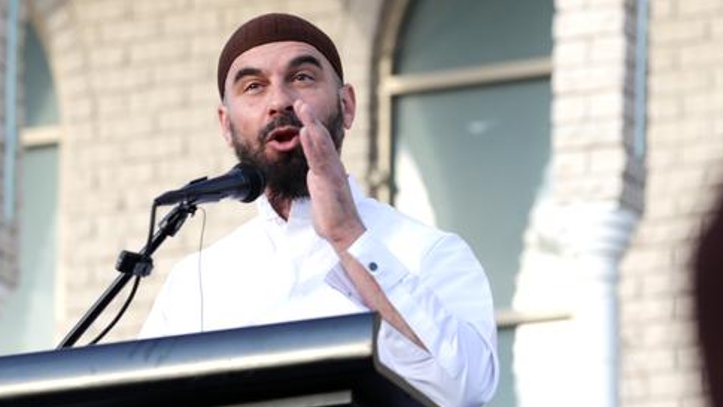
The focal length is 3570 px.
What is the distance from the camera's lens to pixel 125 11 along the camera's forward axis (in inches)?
744

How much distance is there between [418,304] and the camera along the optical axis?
5758 mm

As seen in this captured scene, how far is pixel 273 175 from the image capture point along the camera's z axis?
6394 millimetres

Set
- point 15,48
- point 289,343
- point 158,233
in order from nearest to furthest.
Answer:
point 289,343
point 158,233
point 15,48

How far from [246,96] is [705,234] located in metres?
4.18

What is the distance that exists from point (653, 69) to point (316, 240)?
1014 centimetres

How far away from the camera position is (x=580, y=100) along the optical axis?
1405 centimetres

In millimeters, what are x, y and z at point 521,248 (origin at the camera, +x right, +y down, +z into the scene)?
(761, 213, 17015)

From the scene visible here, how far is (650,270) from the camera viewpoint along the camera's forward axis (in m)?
16.2

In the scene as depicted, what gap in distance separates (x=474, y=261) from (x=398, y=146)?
11.4 m

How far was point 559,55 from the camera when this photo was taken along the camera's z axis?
14.2m

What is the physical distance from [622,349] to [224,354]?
37.3ft

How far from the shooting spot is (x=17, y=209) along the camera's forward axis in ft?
53.0

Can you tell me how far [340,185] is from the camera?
18.4 feet

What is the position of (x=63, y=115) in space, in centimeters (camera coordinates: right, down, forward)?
(-158, -47, 1890)

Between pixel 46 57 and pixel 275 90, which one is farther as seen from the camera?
pixel 46 57

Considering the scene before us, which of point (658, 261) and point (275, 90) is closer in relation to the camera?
point (275, 90)

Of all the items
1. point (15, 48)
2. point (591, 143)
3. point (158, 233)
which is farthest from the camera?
point (15, 48)

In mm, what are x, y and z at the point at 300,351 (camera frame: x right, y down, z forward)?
(-81, 196, 4724)

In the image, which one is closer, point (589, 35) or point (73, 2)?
point (589, 35)

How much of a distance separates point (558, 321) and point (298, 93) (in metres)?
10.4

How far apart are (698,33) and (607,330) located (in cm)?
288

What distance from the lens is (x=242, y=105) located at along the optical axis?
6.53 meters
